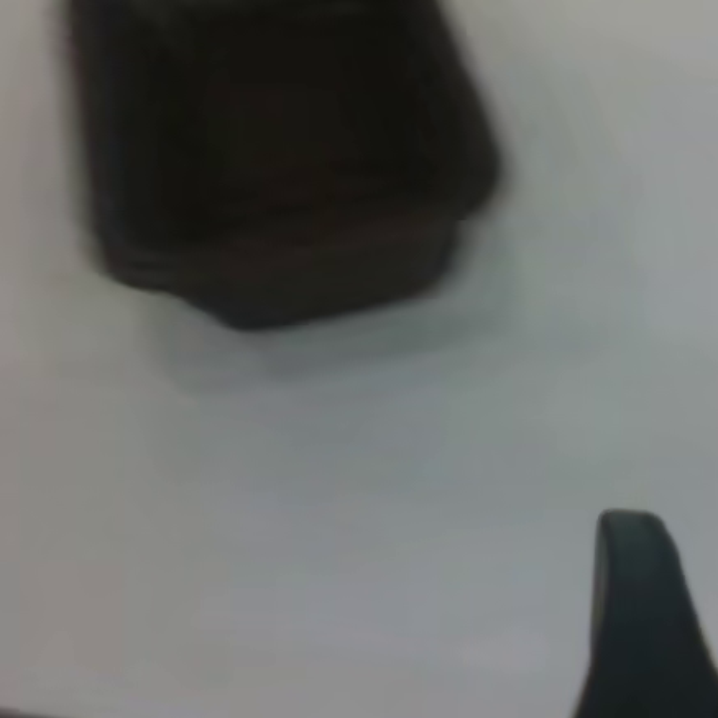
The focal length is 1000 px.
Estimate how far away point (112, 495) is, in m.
0.485
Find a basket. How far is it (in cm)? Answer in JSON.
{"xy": [285, 128], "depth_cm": 57.4}
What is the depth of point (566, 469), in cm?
48.4
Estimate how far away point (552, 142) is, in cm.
60.1
